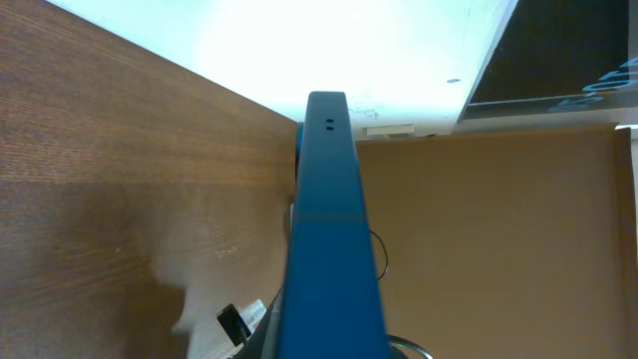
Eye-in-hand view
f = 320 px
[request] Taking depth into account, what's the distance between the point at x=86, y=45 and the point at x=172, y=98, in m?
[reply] approx. 0.110 meters
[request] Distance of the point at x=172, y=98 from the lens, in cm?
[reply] approx. 39.7 centimeters
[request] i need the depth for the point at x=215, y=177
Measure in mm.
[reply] approx. 475 millimeters
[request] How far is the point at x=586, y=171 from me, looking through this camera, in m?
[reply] approx. 0.856 meters
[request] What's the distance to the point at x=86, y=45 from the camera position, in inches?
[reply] approx. 11.6 inches
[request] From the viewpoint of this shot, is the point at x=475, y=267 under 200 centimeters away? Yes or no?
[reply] yes
